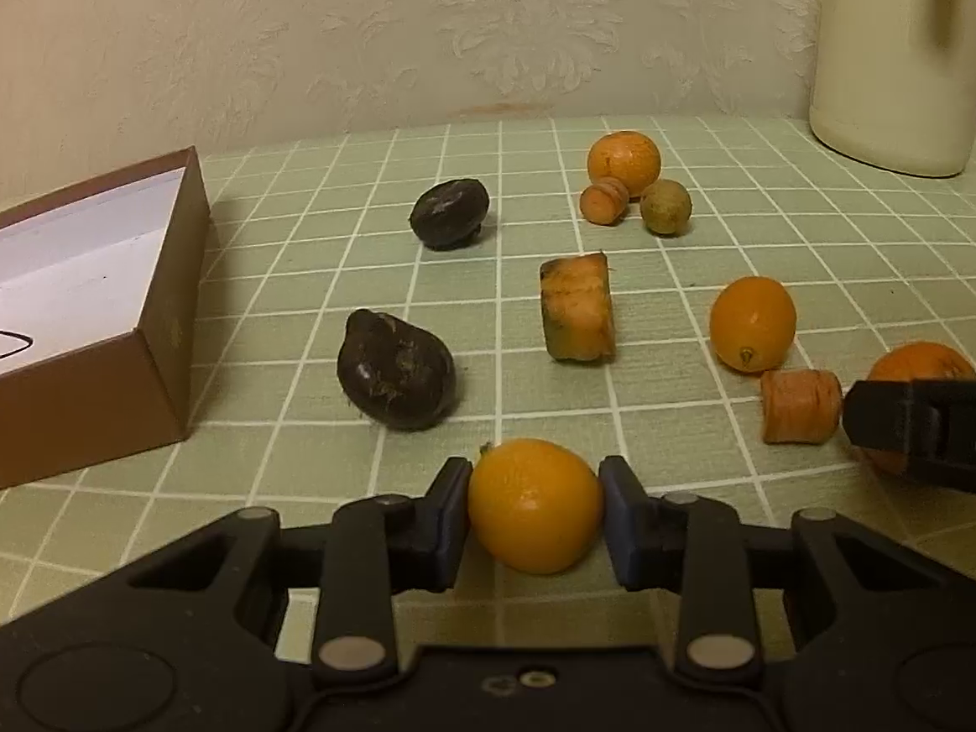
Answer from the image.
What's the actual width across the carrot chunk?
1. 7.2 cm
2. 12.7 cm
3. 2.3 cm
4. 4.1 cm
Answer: 3
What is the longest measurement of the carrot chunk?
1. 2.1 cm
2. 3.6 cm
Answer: 2
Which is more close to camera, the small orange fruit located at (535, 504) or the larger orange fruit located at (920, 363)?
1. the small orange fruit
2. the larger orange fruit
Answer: 1
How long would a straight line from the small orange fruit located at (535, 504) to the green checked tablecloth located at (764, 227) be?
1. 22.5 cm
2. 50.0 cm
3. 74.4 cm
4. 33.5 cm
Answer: 1
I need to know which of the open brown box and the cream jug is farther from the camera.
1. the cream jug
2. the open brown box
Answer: 1
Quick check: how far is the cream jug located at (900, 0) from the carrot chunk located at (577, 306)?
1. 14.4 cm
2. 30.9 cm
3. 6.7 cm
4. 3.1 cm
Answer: 2
